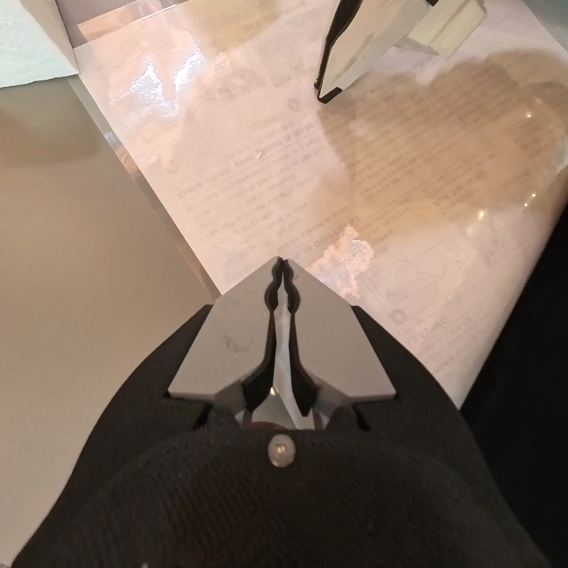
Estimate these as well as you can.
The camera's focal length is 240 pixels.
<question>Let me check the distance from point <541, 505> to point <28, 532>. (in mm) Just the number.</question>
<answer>262</answer>
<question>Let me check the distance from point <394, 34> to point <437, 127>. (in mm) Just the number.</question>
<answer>79</answer>
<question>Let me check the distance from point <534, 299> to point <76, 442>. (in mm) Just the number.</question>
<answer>290</answer>
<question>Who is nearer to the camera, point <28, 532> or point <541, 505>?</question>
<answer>point <541, 505></answer>
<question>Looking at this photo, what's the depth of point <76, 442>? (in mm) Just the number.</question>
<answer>135</answer>
